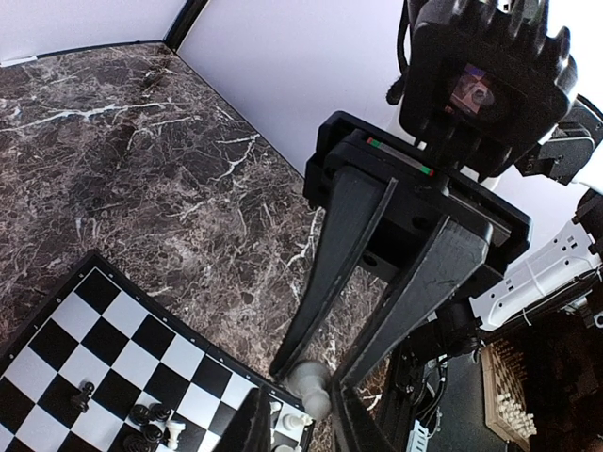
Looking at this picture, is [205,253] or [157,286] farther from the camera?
[205,253]

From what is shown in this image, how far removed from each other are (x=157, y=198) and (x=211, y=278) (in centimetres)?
11.4

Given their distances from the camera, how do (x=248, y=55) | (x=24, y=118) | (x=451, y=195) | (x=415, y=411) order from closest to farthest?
(x=451, y=195)
(x=24, y=118)
(x=415, y=411)
(x=248, y=55)

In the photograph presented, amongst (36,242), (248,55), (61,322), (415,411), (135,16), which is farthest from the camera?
(248,55)

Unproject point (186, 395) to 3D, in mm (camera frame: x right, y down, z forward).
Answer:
(-91, 143, 239)

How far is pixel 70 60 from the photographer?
36.7 cm

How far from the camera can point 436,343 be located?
1.491 ft

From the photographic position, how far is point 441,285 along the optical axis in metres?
0.101

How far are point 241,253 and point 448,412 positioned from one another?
18.27 inches

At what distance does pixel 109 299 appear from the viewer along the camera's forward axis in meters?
0.243

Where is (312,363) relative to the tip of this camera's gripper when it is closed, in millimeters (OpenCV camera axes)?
(4, -7, 14)

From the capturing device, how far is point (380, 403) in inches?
15.55

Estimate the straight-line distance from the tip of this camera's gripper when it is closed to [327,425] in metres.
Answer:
0.294

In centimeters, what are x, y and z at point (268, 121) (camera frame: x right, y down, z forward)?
(-5.2, -21.8, 64.3)

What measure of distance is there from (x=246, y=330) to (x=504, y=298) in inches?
13.28

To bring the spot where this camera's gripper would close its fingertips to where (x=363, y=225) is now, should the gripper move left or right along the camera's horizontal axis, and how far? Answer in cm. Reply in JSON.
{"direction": "right", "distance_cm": 2.2}

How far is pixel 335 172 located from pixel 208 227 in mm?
292

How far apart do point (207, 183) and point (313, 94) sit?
0.955 feet

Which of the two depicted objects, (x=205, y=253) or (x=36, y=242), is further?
(x=205, y=253)

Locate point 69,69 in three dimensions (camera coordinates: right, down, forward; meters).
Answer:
(-0.331, -0.234, 0.359)

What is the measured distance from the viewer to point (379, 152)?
12.2 centimetres

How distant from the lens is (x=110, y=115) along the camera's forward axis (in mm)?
372

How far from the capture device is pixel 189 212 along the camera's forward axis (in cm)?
37.9

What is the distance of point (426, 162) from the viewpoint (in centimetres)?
12.1

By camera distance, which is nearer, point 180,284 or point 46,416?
point 46,416

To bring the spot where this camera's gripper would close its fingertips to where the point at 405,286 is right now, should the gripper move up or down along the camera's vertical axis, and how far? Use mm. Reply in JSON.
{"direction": "up", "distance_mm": 34}

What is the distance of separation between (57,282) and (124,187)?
0.457 ft
